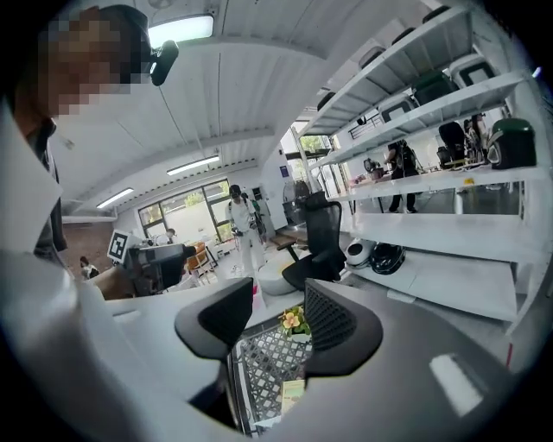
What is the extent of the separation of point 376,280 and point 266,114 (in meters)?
3.10

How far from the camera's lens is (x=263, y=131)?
263.6cm

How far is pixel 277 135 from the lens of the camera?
2749mm

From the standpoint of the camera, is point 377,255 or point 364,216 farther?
point 364,216

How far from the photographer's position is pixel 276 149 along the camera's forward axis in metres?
4.76

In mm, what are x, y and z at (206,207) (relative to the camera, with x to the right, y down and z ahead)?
(-2485, -272, 4198)

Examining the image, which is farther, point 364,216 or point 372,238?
point 364,216

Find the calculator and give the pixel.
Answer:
(294, 394)

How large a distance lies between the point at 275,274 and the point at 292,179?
3.97 metres

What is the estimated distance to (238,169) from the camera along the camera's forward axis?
418.8cm

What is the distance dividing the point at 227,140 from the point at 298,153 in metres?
3.71

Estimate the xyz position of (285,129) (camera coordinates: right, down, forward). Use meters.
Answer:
(0.179, -1.840, 2.494)

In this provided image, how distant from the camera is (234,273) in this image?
2637 mm

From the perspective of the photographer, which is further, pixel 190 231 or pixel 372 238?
pixel 190 231

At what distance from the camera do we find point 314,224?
1385 mm

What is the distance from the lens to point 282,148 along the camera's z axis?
484.3cm

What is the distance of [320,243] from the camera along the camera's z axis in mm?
1315

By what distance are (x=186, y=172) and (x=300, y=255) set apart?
12.598 ft
